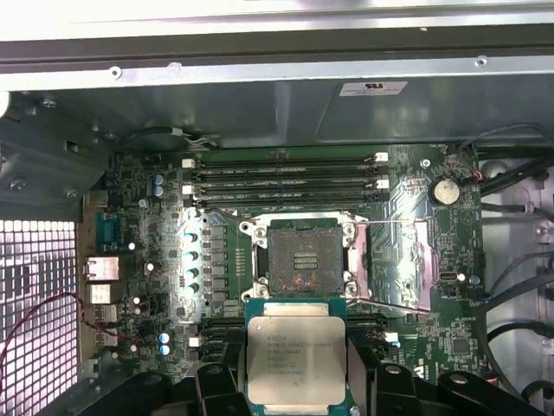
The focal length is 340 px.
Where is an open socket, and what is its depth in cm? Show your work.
Pixel: (304, 260)
Endpoints: (252, 257), (365, 254)
Span in the image = sqrt((365 - 252)**2 + (257 - 254)**2) = 113 px
Real span ~ 8.9 cm
Distance from the camera = focal length * real span / span in the image = 340 * 8.9 / 113 = 26.8 cm
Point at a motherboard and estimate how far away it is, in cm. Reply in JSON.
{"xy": [155, 251], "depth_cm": 27.7}
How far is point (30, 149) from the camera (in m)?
0.162
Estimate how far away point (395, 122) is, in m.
0.227
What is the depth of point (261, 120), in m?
0.215
